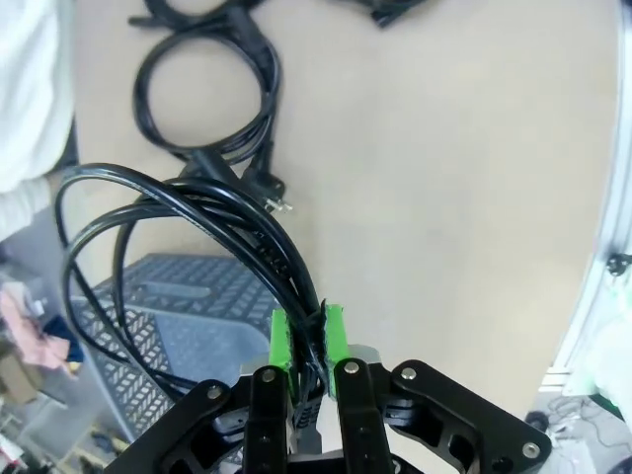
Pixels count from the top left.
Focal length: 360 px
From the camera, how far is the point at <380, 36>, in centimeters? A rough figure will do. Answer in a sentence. From the lens, the point at <380, 36> is about 27 cm away.
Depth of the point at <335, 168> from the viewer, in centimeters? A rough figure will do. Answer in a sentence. The distance between the lens and the point at <335, 168> is 32 cm.
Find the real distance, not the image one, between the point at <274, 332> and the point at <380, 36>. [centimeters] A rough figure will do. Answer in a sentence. The Euclidean distance from the point at <274, 332> to the point at <380, 36> measures 26 cm.
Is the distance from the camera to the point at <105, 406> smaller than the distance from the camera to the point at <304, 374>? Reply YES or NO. NO
